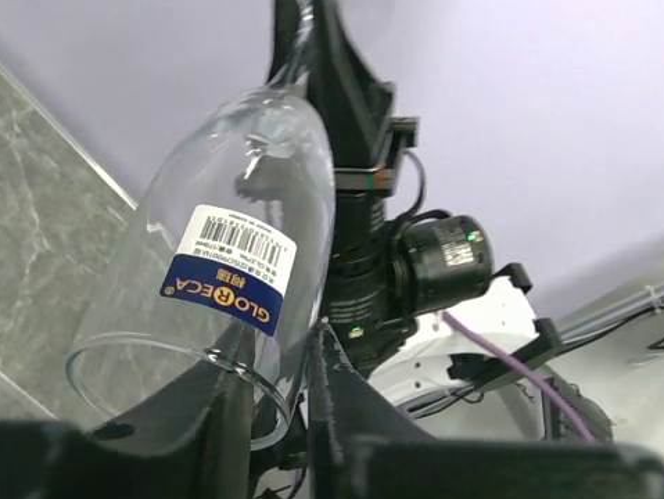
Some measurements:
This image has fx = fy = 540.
Let me know the depth of the spot at pixel (477, 172). In mm, please. No need to be exact. Leave out the unit.
Answer: 820
Which is closer: the spot at pixel (484, 408), the spot at pixel (358, 15)?
Answer: spot at pixel (358, 15)
Compute the depth of the spot at pixel (501, 53) in camera coordinates. In mm, please. No need to be exact. Leave out the unit.
Answer: 737
Let me check the distance from the spot at pixel (374, 45) to the spot at pixel (484, 408). In mm, please. No need to be exact. Leave out the unit.
Answer: 635
I'd like the distance from the camera to the spot at pixel (47, 258). In mm, please. No need to be exact. Leave out the unit.
Answer: 654
How far off is the spot at pixel (374, 45) from whoever took this picture? In mm, please. No need to be exact. Leave out the unit.
Answer: 748
